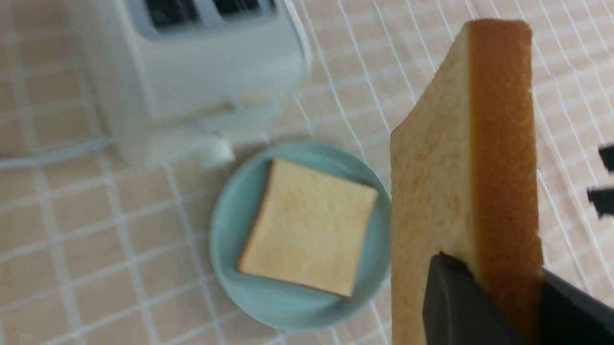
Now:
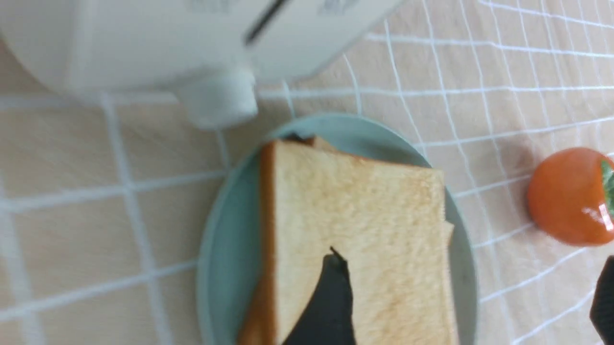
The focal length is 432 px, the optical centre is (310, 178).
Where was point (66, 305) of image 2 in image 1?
[145, 267]
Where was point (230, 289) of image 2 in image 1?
[225, 249]
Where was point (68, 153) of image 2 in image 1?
[130, 196]
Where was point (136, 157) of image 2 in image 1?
[162, 191]
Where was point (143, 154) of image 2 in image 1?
[165, 188]
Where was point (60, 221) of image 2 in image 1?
[133, 229]
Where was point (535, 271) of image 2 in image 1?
hidden
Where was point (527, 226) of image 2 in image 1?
hidden
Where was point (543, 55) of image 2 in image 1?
hidden
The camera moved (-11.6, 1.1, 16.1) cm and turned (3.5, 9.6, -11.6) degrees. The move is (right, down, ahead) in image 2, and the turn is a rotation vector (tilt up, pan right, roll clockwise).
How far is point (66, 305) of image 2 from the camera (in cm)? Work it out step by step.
In image 1: (145, 267)
Lens distortion: small
Without the rotation = (145, 267) rotated by (-3.5, -9.6, 11.6) degrees = (34, 257)
Shift in y = 257 − 305 = -48 px
Pixels from centre = 257 − 178 = 79 px
Depth = (focal length × move down − pixels from centre × move ahead) ÷ shift = (432 × 1.1 − 79 × 16.1) ÷ (-48) = (475.2 − 1271.9) ÷ (-48) = -796.7 ÷ (-48) = 16.6 cm
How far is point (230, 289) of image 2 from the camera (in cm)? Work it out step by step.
In image 1: (225, 249)
Lens distortion: small
Without the rotation = (225, 249) rotated by (-3.5, -9.6, 11.6) degrees = (129, 253)
Shift in x = 129 − 230 = -101 px
Pixels from centre = 129 − 310 = -181 px
Depth = (focal length × move right − pixels from centre × move ahead) ÷ shift = (432 × (-11.6) − (-181) × 16.1) ÷ (-101) = (-5011.2 − (-2914.1)) ÷ (-101) = -2097.1 ÷ (-101) = 20.8 cm
